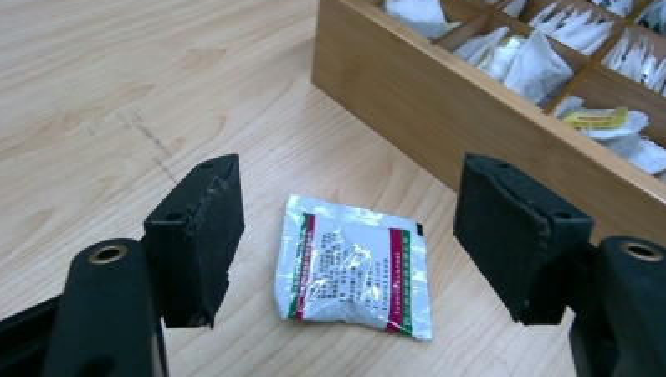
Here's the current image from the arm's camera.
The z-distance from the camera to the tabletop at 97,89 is 10.0 in.
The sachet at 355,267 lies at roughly 7.5 in from the camera.
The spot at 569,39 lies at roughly 9.0 in from the camera.
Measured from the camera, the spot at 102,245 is 2.9 in away.
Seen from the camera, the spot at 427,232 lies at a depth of 8.6 in.
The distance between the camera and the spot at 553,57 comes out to 8.5 in.
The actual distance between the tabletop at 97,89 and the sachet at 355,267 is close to 8.6 in.
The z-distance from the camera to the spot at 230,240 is 3.7 in.
